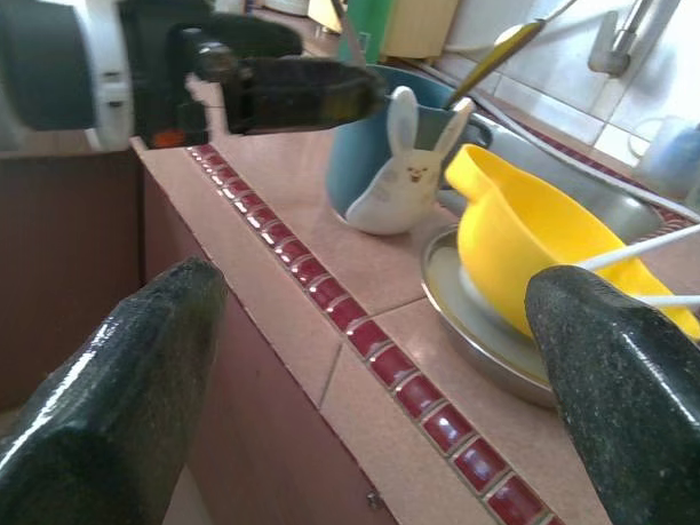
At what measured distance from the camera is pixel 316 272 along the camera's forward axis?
0.265 m

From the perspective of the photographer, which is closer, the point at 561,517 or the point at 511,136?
the point at 561,517

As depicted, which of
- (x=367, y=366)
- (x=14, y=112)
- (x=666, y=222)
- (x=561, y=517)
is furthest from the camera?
(x=666, y=222)

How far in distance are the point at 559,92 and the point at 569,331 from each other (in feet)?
2.336

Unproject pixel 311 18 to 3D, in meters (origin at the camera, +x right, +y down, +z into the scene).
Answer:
(-0.076, -0.477, 0.898)

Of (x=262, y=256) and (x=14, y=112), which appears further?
(x=262, y=256)

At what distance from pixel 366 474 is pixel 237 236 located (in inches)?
6.53

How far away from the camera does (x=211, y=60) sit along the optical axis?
5.89 inches

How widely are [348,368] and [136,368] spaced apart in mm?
185

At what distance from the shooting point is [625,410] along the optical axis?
67 millimetres

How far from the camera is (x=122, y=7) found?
0.146 metres

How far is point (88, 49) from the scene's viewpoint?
14.5 centimetres

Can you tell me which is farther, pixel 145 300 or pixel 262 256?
pixel 262 256

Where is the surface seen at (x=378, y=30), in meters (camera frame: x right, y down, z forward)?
(0.038, -0.317, 0.626)

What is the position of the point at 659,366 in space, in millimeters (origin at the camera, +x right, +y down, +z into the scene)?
(41, 14, 62)

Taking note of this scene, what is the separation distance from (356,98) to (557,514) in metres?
0.179

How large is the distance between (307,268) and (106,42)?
152mm

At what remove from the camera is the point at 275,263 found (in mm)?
275

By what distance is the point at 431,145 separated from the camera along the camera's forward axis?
0.268m

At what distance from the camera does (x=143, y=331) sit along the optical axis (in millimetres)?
65

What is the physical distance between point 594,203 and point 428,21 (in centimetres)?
38.4

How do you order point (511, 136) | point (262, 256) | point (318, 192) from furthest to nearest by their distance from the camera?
point (511, 136) → point (318, 192) → point (262, 256)

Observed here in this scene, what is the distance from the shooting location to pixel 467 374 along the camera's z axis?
229 millimetres
